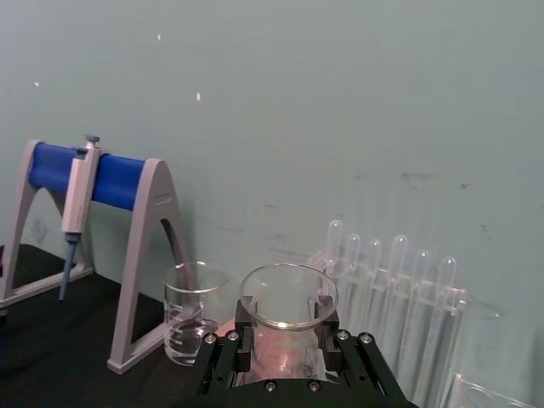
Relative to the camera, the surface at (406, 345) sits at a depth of 15.5 in.
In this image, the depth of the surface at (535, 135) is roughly 11.9 in.
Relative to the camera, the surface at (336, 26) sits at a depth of 14.6 in.
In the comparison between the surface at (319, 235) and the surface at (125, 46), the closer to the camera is the surface at (319, 235).
